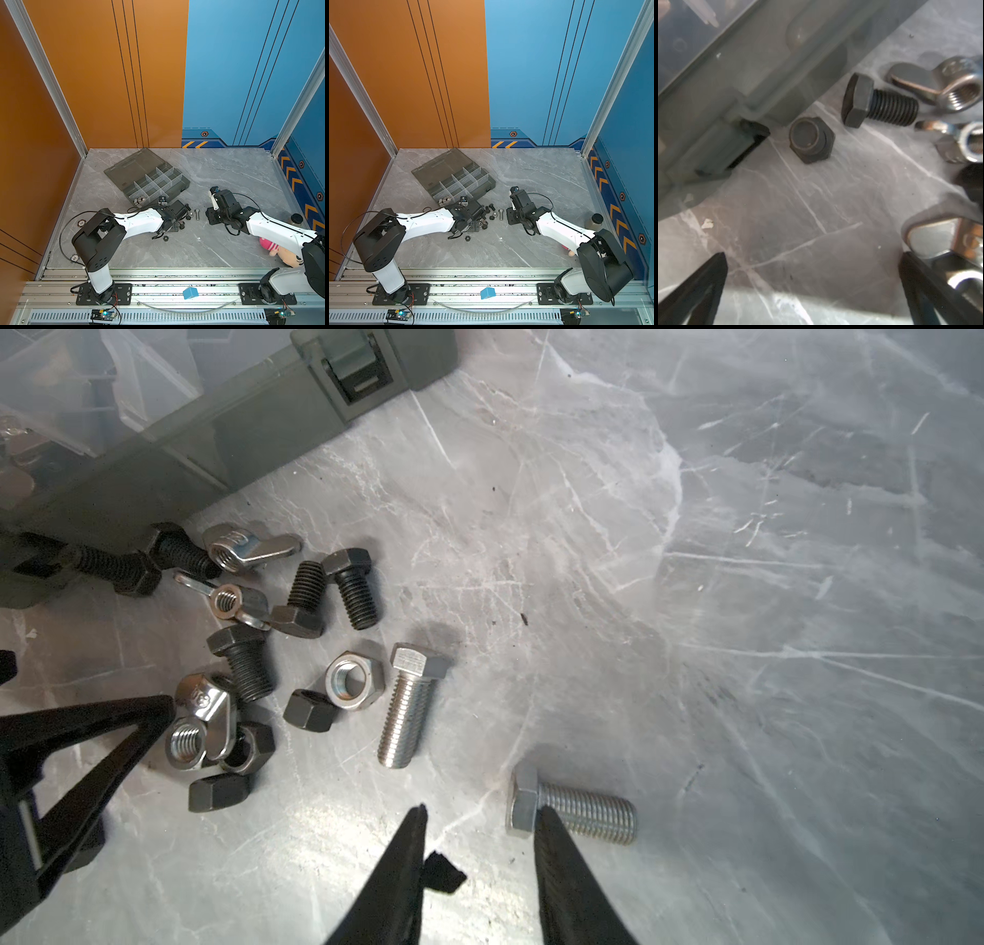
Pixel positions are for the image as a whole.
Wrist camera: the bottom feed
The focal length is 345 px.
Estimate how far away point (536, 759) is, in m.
0.153
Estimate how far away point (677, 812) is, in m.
0.142
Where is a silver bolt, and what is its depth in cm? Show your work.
Position in the image: (580, 814)
Endpoints: (510, 797), (635, 812)
Size in pixels = sqrt((635 - 510)^2 + (812 - 797)^2) = 126 px
Physical size ≈ 5.0 cm
Depth = focal length * physical size / size in pixels = 345 * 5.0 / 126 = 13.7 cm
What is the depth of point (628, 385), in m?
0.175
